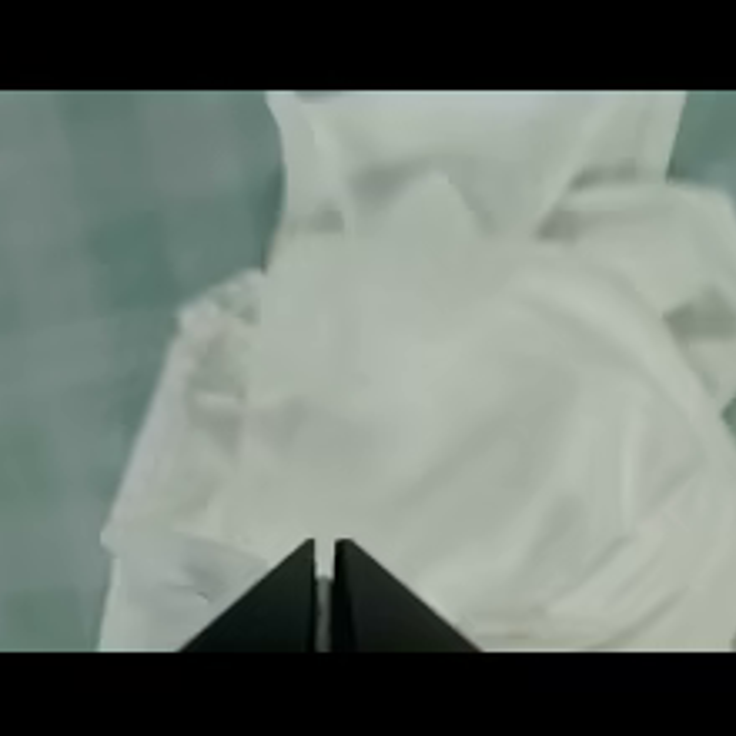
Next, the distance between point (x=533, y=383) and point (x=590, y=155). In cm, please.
9.1 centimetres
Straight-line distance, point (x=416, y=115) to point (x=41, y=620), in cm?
28.7 centimetres
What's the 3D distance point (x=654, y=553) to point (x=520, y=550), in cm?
5.2 centimetres
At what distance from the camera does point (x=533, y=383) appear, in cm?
32.1 centimetres
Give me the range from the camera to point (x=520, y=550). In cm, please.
31.7 centimetres
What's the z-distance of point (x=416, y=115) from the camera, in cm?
31.0 centimetres
